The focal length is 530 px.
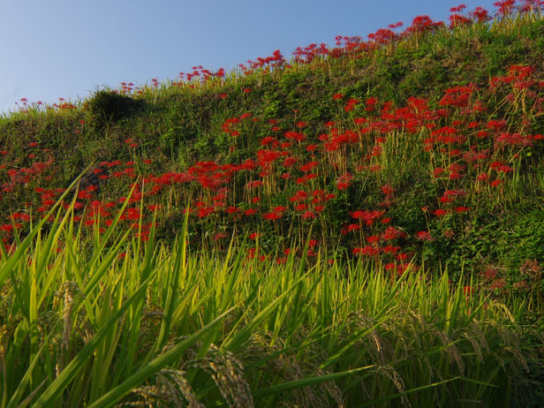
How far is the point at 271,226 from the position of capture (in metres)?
6.91

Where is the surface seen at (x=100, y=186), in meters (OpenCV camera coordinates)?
(-3.08, -0.31, 9.46)

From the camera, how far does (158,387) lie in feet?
3.41

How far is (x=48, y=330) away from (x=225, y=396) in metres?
0.73

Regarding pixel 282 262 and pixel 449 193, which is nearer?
pixel 282 262

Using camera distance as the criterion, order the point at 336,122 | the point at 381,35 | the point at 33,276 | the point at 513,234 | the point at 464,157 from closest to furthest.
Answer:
the point at 33,276
the point at 513,234
the point at 464,157
the point at 336,122
the point at 381,35

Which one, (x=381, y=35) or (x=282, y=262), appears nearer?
(x=282, y=262)

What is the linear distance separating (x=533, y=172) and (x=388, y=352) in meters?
5.56

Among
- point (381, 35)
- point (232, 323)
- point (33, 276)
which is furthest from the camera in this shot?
point (381, 35)

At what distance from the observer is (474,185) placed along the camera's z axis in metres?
6.46

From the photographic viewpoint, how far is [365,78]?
10.2m

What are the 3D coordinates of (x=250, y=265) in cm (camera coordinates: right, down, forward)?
(-14, 38, 328)

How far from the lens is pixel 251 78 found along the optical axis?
11873 millimetres

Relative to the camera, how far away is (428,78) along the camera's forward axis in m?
9.52

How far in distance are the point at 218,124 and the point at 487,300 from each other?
7125 millimetres

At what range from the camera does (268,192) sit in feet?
24.6

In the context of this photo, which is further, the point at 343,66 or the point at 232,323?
the point at 343,66

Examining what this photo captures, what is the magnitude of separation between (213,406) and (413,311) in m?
1.39

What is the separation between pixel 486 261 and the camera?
543 centimetres

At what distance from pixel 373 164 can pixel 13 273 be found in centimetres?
643

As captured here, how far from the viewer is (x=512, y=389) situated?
11.4ft

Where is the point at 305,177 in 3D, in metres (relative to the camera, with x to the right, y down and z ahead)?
(0.47, -0.36, 7.42)

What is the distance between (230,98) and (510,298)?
305 inches
